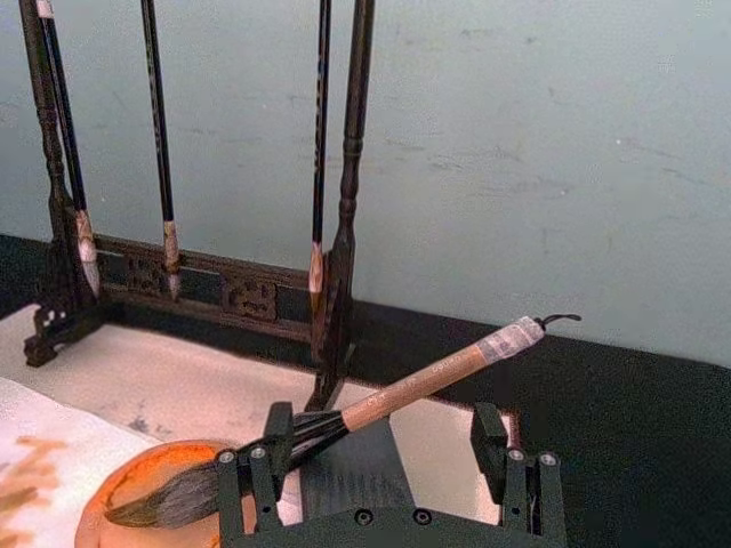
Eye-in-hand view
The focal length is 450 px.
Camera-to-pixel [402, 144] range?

45.8 centimeters

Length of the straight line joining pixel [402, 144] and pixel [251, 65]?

17.9 centimeters

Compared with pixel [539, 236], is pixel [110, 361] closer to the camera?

yep

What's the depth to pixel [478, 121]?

43.0 centimeters

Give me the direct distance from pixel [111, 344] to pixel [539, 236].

43.1 centimeters

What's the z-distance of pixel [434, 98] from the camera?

43.2 centimeters

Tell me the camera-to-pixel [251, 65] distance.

46.8 centimeters

